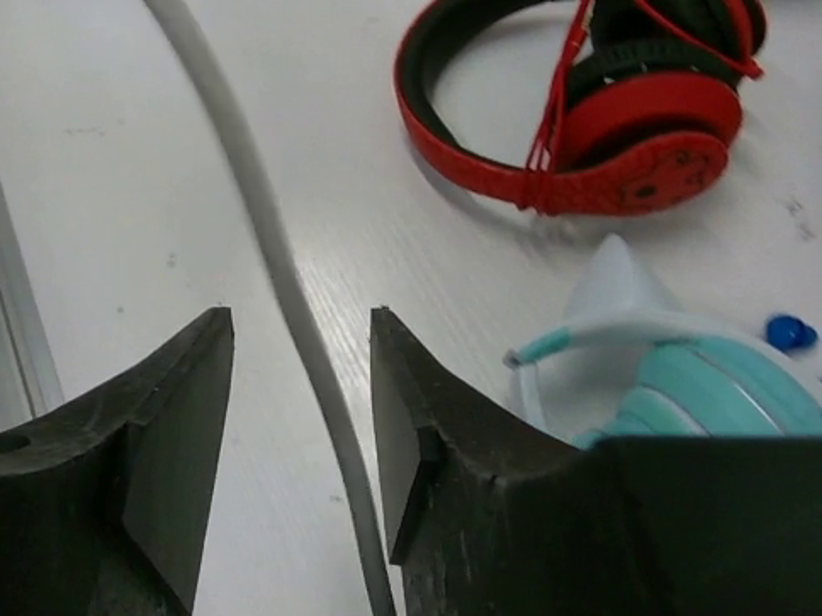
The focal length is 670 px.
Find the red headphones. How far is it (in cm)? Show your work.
Location: (639, 126)
Edges: (396, 84), (737, 84)
Size in pixels = 737 − 396 = 341 px
True size ≈ 16.6 cm
Depth = focal length × true size / size in pixels = 670 × 16.6 / 341 = 32.6 cm
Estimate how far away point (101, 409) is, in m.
0.089
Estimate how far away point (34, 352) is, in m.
0.376
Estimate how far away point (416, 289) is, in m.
0.355
